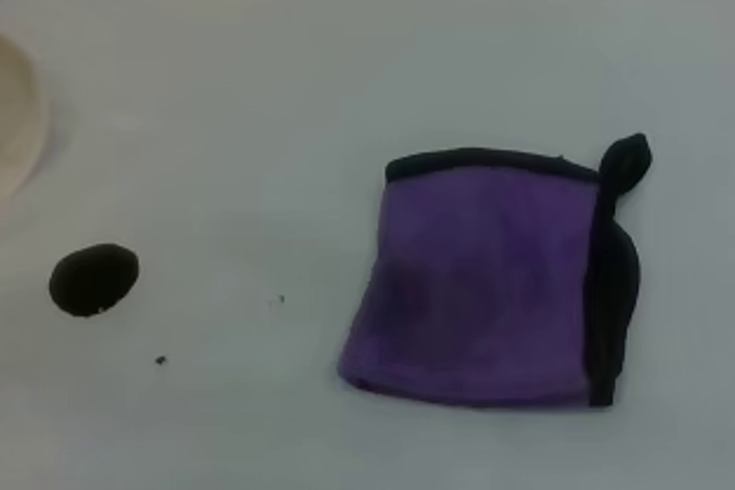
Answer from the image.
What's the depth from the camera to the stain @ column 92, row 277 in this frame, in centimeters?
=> The estimated depth of the stain @ column 92, row 277 from the camera is 61.2 cm.
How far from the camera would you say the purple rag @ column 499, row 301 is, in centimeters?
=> In this image, the depth of the purple rag @ column 499, row 301 is roughly 58.5 cm.
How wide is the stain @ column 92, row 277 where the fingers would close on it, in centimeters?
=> The real-world width of the stain @ column 92, row 277 is close to 3.6 cm.
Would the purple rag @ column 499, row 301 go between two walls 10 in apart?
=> yep
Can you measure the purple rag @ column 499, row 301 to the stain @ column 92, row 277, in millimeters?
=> distance from the purple rag @ column 499, row 301 to the stain @ column 92, row 277 is roughly 176 mm
